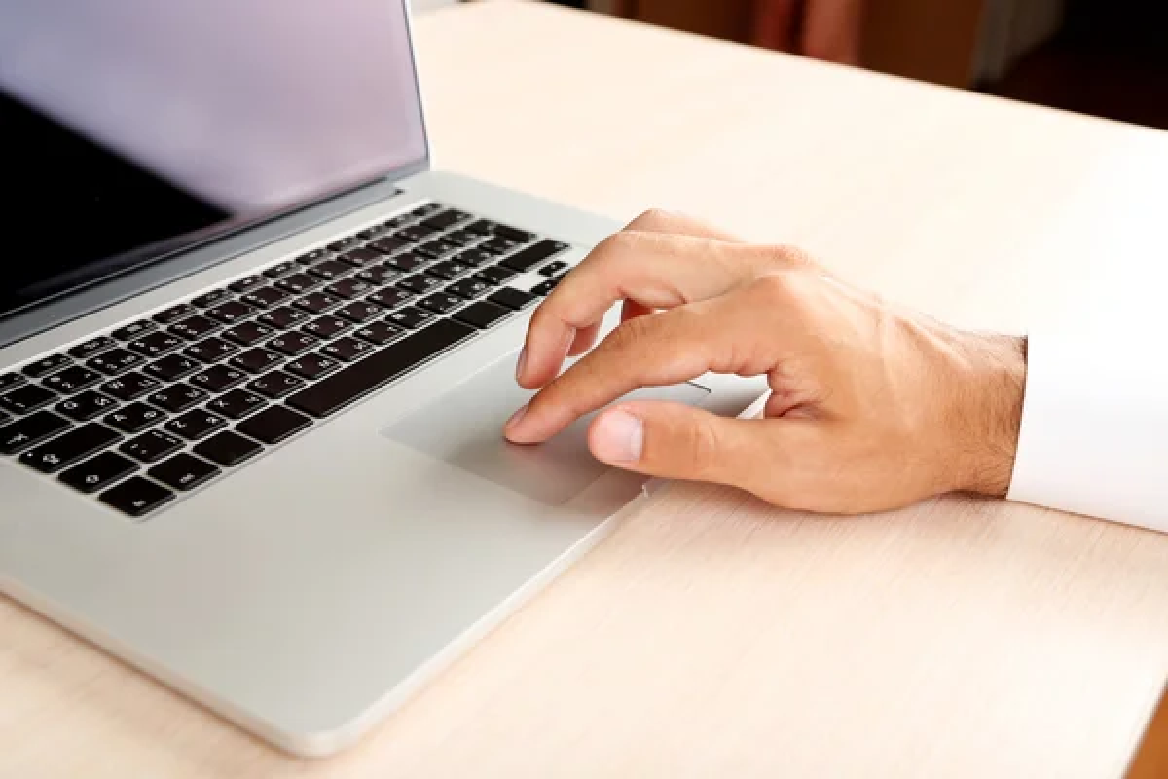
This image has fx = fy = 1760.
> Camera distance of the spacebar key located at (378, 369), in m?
0.67 meters
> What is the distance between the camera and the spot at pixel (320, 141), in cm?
78 centimeters
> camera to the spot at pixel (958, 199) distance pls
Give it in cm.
88 centimeters
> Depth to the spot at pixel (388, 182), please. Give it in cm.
81 centimeters
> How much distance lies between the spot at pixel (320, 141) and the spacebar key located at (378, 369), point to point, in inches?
6 inches
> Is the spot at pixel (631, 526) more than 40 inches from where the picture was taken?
nope
